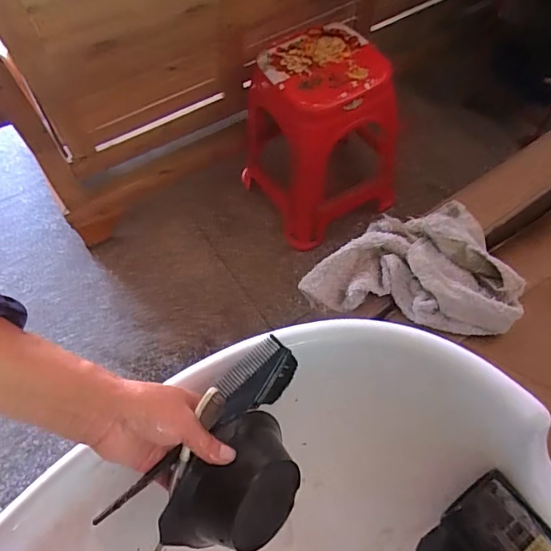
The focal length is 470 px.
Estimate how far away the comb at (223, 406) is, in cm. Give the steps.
Edge pixels: (94, 525), (278, 340)
Physical size ≈ 22.4 cm
Size in pixels = √((278 − 94)² + (525 − 340)²) = 261 px
Distance from the camera = focal length × physical size / size in pixels = 470 × 22.4 / 261 = 40.3 cm
